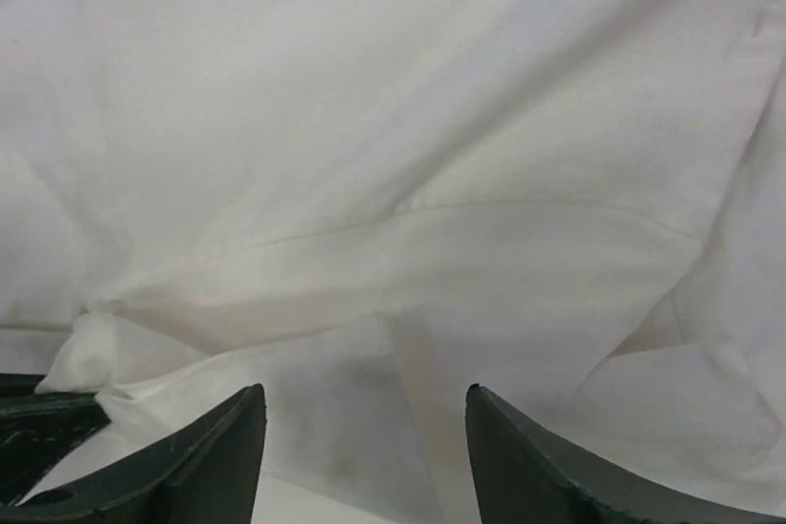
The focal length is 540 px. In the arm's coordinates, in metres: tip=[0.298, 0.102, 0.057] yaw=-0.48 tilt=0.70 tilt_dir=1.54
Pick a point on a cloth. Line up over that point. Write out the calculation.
Cloth: pixel (372, 207)
Where the gripper would land: (410, 352)
Error right in the picture ≈ -0.014 m
Error up in the picture ≈ 0.051 m
Picture right, in the arm's axes = (cos(yaw), sin(yaw)) = (cos(-0.48), sin(-0.48)) = (0.887, -0.462)
Picture up, in the arm's axes = (-sin(yaw), cos(yaw)) = (0.462, 0.887)
Move = error right · picture right + error up · picture up = -0.014 · (0.887, -0.462) + 0.051 · (0.462, 0.887) = (0.011, 0.052) m
Goal = tip + move = (0.298, 0.102) + (0.011, 0.052) = (0.309, 0.154) m
Distance to move = √(0.011² + 0.052²) = 0.053 m
Already lined up (within 0.02 m)? 0.053 ≥ 0.02, so no
